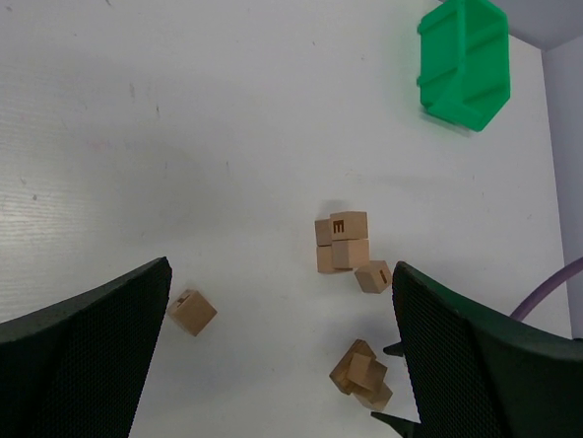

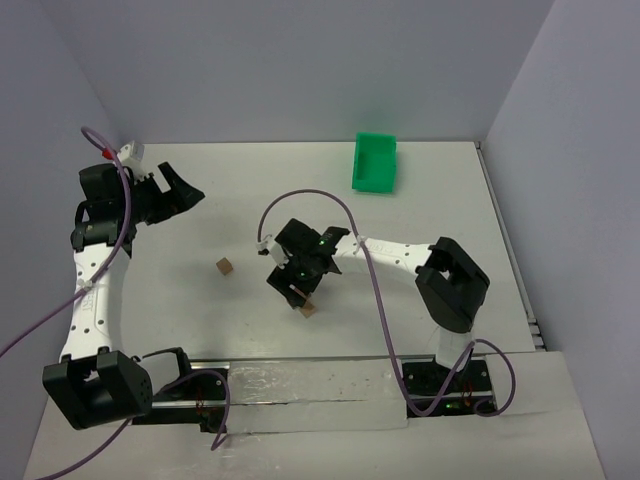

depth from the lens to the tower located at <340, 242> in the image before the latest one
41.6 cm
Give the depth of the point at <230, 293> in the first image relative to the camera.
39.6 cm
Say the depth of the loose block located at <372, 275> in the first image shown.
46.1 cm
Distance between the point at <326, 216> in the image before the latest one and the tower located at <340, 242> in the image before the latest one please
6.1 cm
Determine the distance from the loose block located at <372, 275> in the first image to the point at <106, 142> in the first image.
31.8 cm
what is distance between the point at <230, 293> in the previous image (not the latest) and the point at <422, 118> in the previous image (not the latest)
39.5 cm
